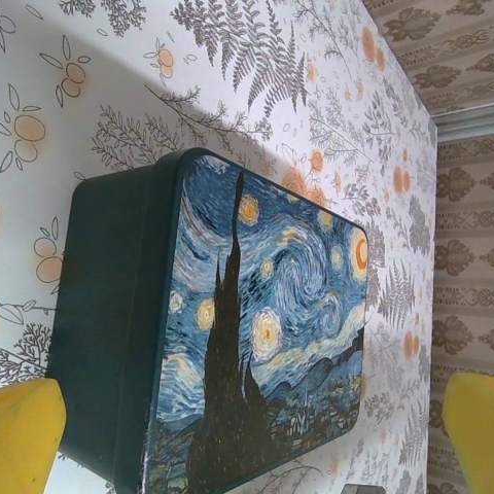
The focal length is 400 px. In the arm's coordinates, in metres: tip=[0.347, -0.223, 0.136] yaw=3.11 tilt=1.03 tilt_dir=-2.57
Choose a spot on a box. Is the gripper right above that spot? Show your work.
Box: at (206, 350)
Where the gripper would land: (22, 344)
Gap right in the picture ≈ 0.032 m
Gap up in the picture ≈ 0.000 m
Picture right, in the arm's axes = (cos(yaw), sin(yaw)) = (cos(3.11), sin(3.11)) = (-1.000, 0.032)
Picture up, in the arm's axes = (-sin(yaw), cos(yaw)) = (-0.032, -1.000)
Move = gap right * picture right + gap up * picture up = 0.032 * (-1.000, 0.032) + 0.000 * (-0.032, -1.000) = (-0.032, 0.001) m
Goal = tip + move = (0.347, -0.223) + (-0.032, 0.001) = (0.315, -0.222) m
Distance to move = sqrt((-0.032)^2 + 0.001^2) = 0.032 m
Lined up (within 0.02 m)? 0.032 >= 0.02, so no
